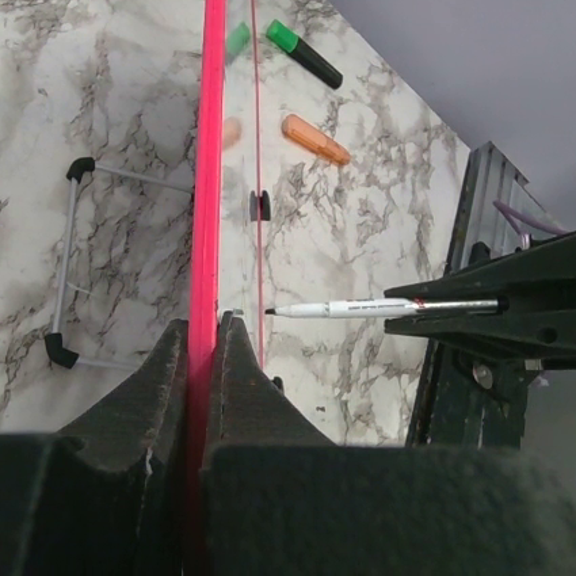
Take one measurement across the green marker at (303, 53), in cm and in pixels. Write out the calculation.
Real size: about 10.6 cm
Opposite edges: (270, 26), (341, 84)
Apparent size = sqrt((341 - 270)^2 + (84 - 26)^2) = 92 px
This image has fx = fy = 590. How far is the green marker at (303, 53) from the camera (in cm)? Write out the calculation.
Depth = focal length * real size / apparent size = 590 * 10.6 / 92 = 68.0 cm
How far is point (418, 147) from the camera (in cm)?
74.2
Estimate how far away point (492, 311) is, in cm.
32.0
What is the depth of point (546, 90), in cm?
76.8
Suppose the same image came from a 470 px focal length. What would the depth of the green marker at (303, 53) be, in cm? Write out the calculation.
Depth = focal length * real size / apparent size = 470 * 10.6 / 92 = 54.2 cm
